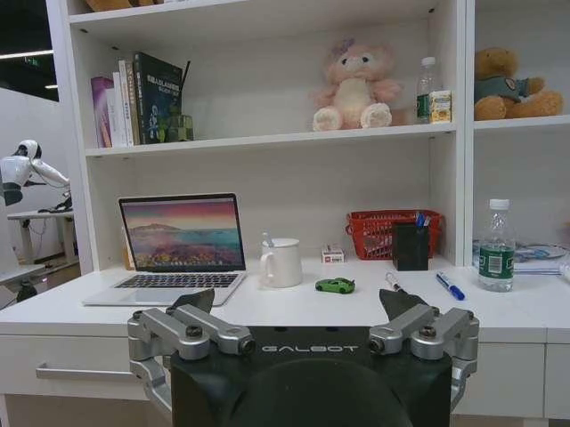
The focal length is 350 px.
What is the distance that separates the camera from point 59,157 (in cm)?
482.3

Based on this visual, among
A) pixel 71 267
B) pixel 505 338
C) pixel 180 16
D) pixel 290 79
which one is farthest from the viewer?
pixel 71 267

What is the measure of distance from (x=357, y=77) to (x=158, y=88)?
0.575 metres

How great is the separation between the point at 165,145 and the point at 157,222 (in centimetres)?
20.9

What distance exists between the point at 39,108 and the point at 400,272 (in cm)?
542.1

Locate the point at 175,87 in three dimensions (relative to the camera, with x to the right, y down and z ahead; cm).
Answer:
(-33.3, -41.0, 110.2)

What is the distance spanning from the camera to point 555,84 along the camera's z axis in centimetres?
97.9

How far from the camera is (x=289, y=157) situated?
1110 millimetres

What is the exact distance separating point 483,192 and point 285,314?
30.62 inches

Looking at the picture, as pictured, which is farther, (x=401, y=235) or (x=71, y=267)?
(x=71, y=267)

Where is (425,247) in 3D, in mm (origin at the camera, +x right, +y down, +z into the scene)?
(342, 74, 826)

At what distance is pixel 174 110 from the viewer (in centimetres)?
102.4

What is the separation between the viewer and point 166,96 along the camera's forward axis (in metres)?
1.065

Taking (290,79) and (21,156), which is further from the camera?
(21,156)

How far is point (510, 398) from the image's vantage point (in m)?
0.547

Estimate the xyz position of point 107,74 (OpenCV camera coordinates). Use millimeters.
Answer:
(-532, -437, 1061)

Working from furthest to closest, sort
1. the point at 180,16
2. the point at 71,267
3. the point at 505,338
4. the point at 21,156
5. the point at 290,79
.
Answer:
the point at 71,267 → the point at 21,156 → the point at 290,79 → the point at 180,16 → the point at 505,338

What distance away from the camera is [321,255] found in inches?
40.71

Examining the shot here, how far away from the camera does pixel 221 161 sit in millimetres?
1144

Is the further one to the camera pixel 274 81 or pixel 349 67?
pixel 274 81

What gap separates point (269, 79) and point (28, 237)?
3773 mm

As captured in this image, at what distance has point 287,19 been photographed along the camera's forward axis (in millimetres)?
950

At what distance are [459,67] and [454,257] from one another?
449mm
